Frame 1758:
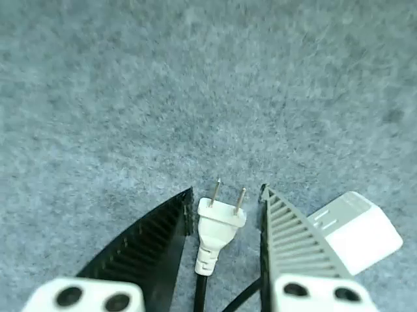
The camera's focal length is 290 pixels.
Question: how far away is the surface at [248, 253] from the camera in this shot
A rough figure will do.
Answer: 15 cm, roughly.

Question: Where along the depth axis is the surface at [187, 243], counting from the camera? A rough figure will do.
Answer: Depth: 16 cm.

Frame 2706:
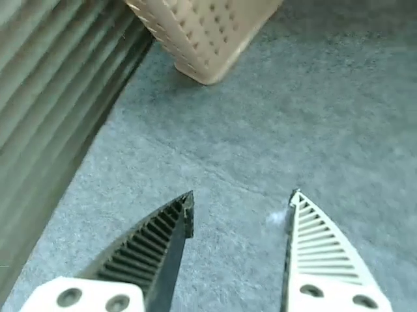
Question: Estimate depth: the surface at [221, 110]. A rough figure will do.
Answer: I'd estimate 30 cm.

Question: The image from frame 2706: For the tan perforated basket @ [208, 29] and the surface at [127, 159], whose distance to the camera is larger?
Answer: The farther one is the surface at [127, 159].

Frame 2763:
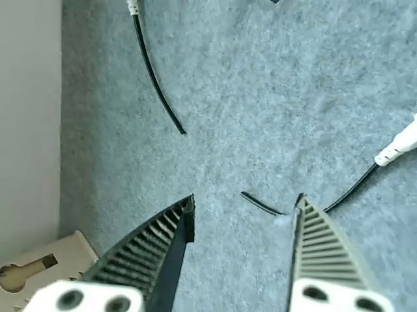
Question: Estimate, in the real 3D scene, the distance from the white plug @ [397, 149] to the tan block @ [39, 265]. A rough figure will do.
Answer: I'd say 47 cm.

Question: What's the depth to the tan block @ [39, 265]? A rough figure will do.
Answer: 43 cm or so.

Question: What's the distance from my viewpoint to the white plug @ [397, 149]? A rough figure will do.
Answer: I'd estimate 16 cm.

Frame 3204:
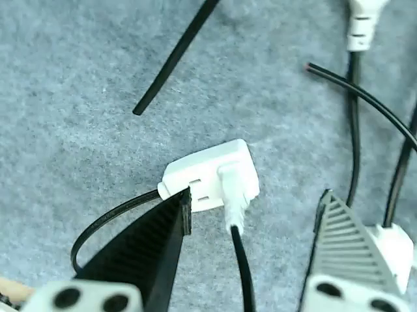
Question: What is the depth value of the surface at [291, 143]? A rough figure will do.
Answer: About 17 cm.

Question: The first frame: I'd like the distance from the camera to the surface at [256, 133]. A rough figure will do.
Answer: Somewhere near 14 cm.

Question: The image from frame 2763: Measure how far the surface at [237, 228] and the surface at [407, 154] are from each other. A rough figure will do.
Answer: Estimated: 15 cm.

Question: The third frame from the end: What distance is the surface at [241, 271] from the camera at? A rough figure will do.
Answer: About 26 cm.

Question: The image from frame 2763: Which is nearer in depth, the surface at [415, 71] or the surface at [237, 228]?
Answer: The closer one is the surface at [415, 71].

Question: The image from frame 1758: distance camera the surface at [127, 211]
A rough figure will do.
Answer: Estimated at 15 cm.

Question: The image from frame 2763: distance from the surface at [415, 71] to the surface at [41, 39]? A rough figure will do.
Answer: ~42 cm

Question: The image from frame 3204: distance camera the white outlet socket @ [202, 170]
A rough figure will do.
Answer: It's 16 cm away.

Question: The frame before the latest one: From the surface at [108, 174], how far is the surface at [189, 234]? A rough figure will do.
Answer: Roughly 32 cm in a straight line.

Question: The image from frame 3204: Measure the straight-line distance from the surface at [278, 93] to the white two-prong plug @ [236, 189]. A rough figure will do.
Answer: About 6 cm, straight-line.

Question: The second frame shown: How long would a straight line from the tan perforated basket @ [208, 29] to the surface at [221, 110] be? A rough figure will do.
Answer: They're about 8 cm apart.

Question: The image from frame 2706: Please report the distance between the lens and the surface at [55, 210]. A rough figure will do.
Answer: The surface at [55, 210] sits about 34 cm away.

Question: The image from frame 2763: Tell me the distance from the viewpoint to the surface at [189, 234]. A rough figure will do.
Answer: 12 cm, roughly.

